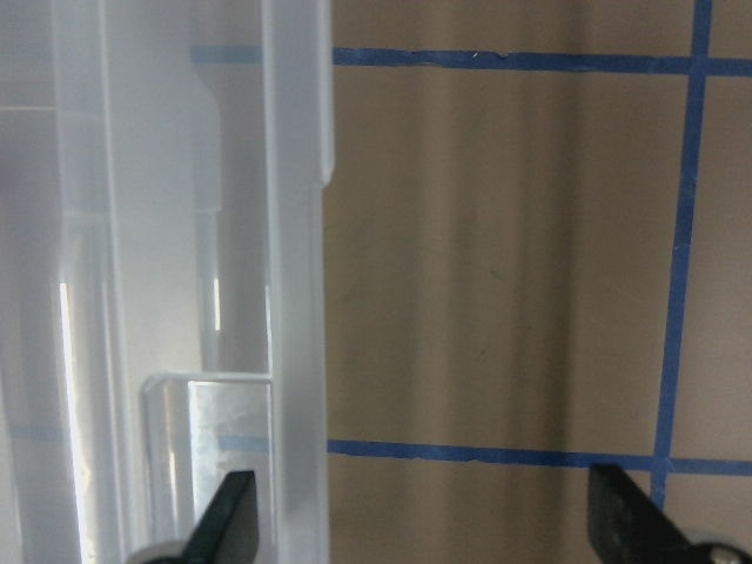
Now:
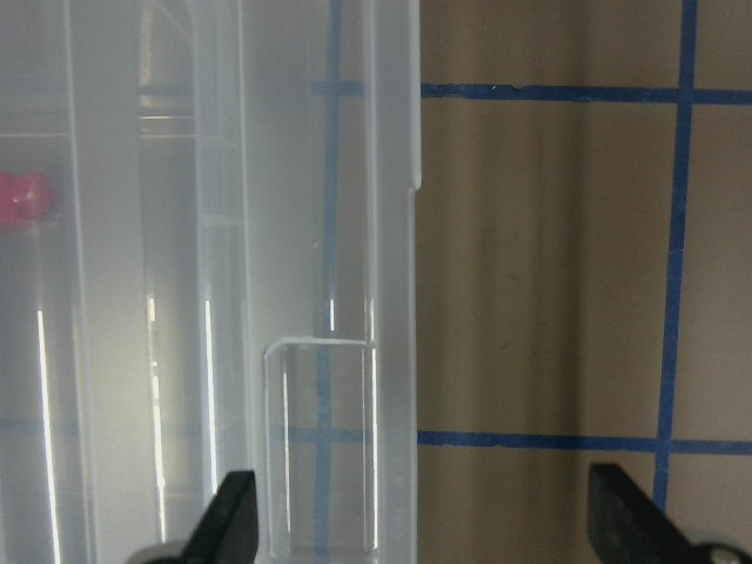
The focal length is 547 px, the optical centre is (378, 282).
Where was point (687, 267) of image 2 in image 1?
[695, 265]
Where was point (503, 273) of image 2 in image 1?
[483, 269]
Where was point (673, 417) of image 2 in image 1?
[673, 433]
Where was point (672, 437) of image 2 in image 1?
[671, 455]
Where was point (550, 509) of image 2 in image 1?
[532, 530]
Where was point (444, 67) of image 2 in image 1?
[418, 31]
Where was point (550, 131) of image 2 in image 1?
[540, 106]
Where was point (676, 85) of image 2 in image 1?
[687, 53]
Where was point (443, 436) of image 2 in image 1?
[414, 449]
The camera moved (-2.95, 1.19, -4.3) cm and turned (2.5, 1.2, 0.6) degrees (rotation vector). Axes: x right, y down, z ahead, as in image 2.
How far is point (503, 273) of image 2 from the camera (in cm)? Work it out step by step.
Match in image 1: (483, 269)
Lens distortion: small
Corrected for the turn = (483, 269) rotated by (-2.5, -1.2, -0.6) degrees = (471, 292)
Shift in x = 471 - 503 = -32 px
Pixels from centre = 471 - 378 = 93 px
Depth = (focal length * move right - pixels from centre * move ahead) / shift = (547 * (-2.95) - 93 * (-4.3)) / (-32) = (-1613.65 - (-399.9)) / (-32) = -1213.75 / (-32) = 37.9 cm
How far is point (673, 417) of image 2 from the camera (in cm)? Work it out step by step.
Match in image 1: (673, 433)
Lens distortion: small
Corrected for the turn = (673, 433) rotated by (-2.5, -1.2, -0.6) degrees = (664, 454)
Shift in y = 454 - 417 = 37 px
Pixels from centre = 454 - 282 = 172 px
Depth = (focal length * move down - pixels from centre * move ahead) / shift = (547 * 1.19 - 172 * (-4.3)) / 37 = (650.93 - (-739.6)) / 37 = 1390.53 / 37 = 37.6 cm
